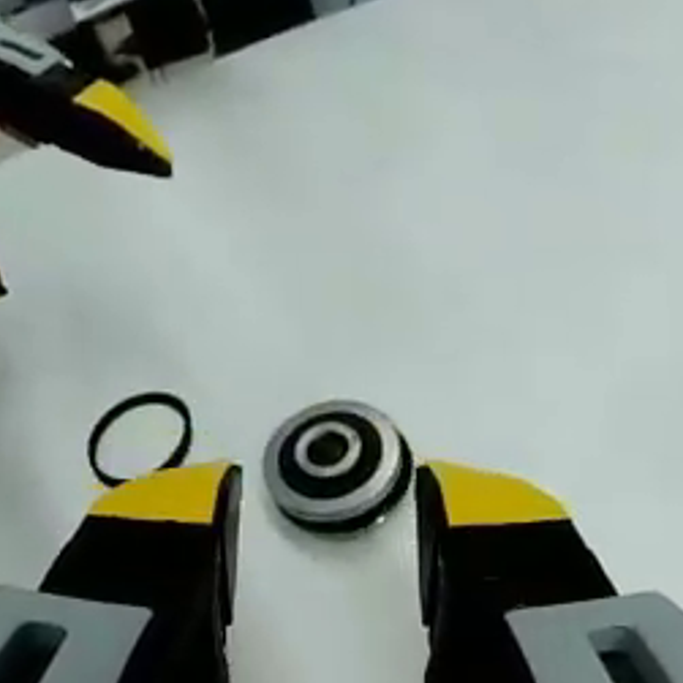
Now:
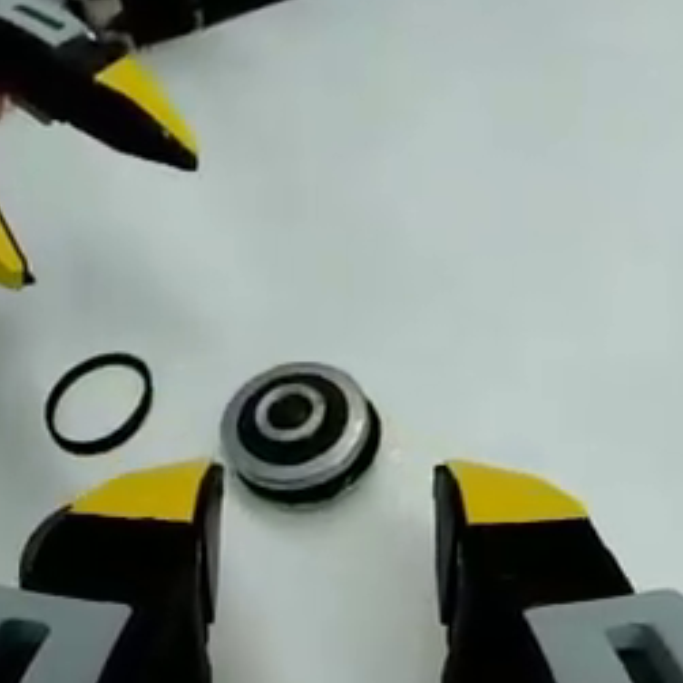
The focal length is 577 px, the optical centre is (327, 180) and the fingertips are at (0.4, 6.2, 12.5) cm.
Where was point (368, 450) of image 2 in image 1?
[401, 483]
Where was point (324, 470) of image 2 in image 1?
[360, 502]
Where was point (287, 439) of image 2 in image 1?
[325, 475]
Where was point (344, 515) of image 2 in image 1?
[378, 545]
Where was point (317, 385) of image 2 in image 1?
[352, 422]
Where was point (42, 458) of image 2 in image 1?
[85, 492]
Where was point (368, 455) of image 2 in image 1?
[401, 488]
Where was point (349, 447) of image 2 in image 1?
[384, 481]
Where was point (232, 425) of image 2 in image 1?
[273, 462]
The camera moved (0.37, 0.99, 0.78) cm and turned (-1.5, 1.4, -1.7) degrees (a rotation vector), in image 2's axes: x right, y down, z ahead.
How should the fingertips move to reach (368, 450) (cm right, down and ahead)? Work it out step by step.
Same point in image 1: (401, 483)
Lens distortion: too large to triangulate
Estimated depth: about 14.3 cm
Right of the camera: about 1.1 cm
Down from the camera: about 7.2 cm
From the fingertips = (right, down, depth) - fingertips = (1.1, 7.2, 14.3) - (0.4, 6.2, 12.5) = (0.7, 1.0, 1.8) cm
Between the fingers? no
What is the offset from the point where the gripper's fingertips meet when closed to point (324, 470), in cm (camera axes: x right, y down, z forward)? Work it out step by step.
Same point in image 1: (360, 502)
Lens distortion: too large to triangulate
Estimated depth: about 13.4 cm
Right of the camera: about -0.1 cm
Down from the camera: about 7.4 cm
From the fingertips = (right, down, depth) - fingertips = (-0.1, 7.4, 13.4) - (0.4, 6.2, 12.5) = (-0.5, 1.2, 0.9) cm
Between the fingers? maybe
